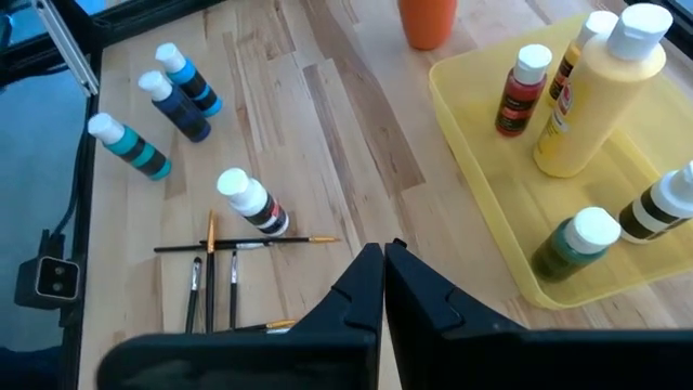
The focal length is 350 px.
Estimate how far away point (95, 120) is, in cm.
36.6
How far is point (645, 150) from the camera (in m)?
0.345
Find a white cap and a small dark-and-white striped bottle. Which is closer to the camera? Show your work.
White cap: at (645, 20), depth ~ 21.3 cm
Small dark-and-white striped bottle: at (661, 210), depth ~ 26.0 cm
Comparison: 21.3 < 26.0
Answer: white cap
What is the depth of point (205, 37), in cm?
56.0
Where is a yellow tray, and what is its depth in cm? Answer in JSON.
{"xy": [527, 200], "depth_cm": 34.6}
